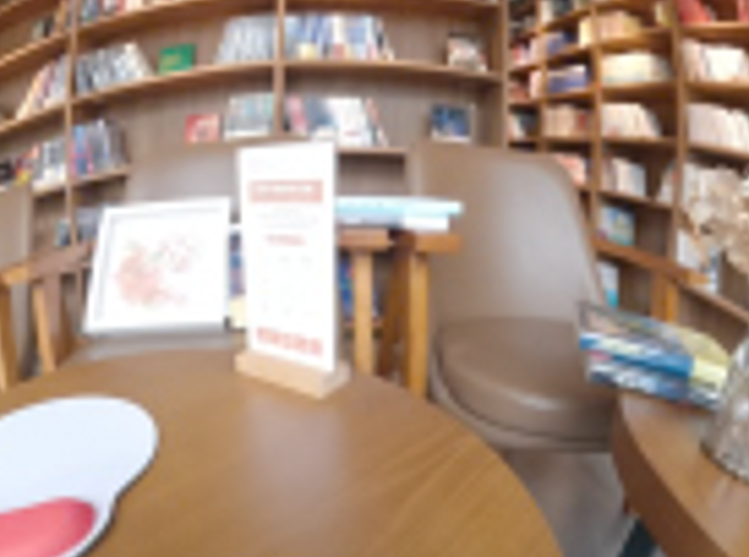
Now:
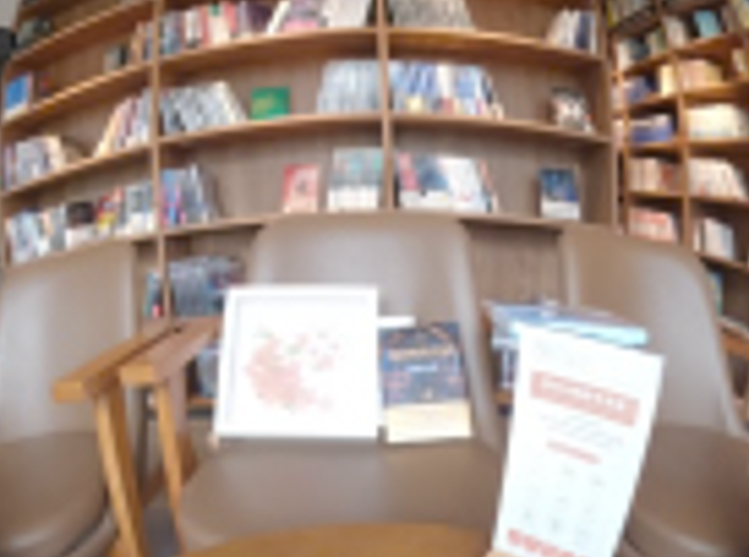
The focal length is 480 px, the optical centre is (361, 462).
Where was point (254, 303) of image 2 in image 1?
[125, 219]
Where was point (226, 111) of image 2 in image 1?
[134, 69]
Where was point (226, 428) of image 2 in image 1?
[95, 325]
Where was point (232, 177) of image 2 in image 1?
[139, 129]
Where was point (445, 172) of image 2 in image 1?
[334, 111]
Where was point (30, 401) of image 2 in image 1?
out of view
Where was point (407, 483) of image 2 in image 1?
hidden
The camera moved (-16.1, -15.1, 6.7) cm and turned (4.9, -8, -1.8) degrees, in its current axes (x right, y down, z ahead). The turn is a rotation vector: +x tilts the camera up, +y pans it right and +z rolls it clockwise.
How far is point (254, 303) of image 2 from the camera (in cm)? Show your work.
In image 1: (125, 219)
Lens distortion: too large to triangulate
Depth ≈ 88.9 cm
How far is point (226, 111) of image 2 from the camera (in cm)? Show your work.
In image 1: (134, 69)
Lens distortion: too large to triangulate
Depth ≈ 137.5 cm
